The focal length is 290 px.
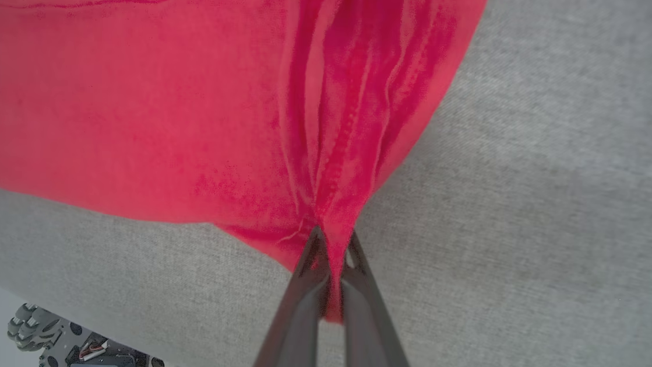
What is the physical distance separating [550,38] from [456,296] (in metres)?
0.102

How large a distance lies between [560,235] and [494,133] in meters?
0.046

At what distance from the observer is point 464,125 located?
10.5 cm

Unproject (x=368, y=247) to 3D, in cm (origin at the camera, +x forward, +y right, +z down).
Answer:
(12.2, 1.8, 2.7)

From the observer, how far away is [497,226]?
11.0cm

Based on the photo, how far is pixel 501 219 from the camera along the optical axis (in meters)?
0.109

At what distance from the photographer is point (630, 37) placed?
92 mm

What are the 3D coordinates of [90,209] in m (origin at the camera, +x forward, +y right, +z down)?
(0.140, -0.117, 0.013)

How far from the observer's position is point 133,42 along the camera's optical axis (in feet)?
0.375

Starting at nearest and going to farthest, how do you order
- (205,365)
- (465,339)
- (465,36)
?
1. (465,36)
2. (465,339)
3. (205,365)

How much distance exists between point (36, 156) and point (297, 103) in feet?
0.455

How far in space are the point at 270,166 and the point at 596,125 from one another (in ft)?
0.395

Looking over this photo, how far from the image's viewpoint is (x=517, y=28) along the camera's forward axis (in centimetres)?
9.8

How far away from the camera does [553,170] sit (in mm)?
103

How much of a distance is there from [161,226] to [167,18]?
0.308ft

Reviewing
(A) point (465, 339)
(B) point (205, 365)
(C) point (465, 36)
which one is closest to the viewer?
(C) point (465, 36)

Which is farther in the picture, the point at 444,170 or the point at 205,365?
the point at 205,365

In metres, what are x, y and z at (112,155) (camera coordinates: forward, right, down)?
(0.129, -0.098, -0.013)

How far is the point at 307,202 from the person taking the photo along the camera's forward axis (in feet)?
0.380

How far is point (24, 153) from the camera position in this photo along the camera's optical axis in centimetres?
13.8

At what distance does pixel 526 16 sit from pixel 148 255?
19.7 cm

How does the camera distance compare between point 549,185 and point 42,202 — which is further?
point 42,202
